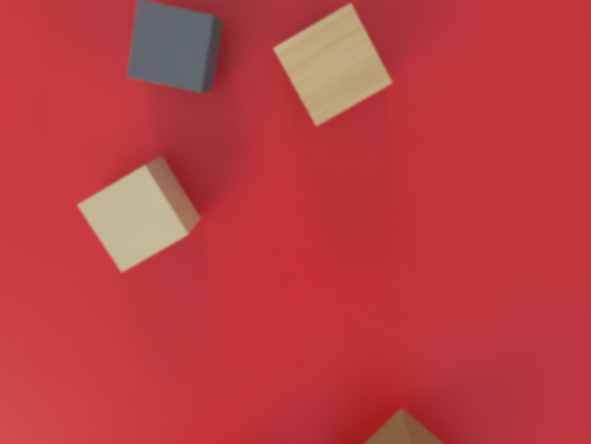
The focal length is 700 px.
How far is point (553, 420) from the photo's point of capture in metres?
0.284

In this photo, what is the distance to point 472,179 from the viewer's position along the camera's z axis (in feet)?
0.866

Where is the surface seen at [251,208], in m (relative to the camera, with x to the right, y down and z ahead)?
(-0.017, -0.005, 0.268)

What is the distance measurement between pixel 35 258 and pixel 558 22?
213 millimetres

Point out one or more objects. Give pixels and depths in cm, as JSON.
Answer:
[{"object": "block", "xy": [332, 65], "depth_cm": 22.9}]

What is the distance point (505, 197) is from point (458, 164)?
0.074 feet

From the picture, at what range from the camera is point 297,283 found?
0.274m

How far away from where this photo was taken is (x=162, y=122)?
0.262m

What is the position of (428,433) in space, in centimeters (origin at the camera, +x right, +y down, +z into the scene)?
(5.4, 8.6, 28.3)

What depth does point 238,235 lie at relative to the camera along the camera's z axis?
27.0cm

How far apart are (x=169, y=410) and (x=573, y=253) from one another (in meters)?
0.172

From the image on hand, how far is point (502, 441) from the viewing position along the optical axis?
286 millimetres

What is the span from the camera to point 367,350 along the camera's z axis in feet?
0.915

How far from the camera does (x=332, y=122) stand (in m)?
0.261

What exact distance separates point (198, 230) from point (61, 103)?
6.8 cm
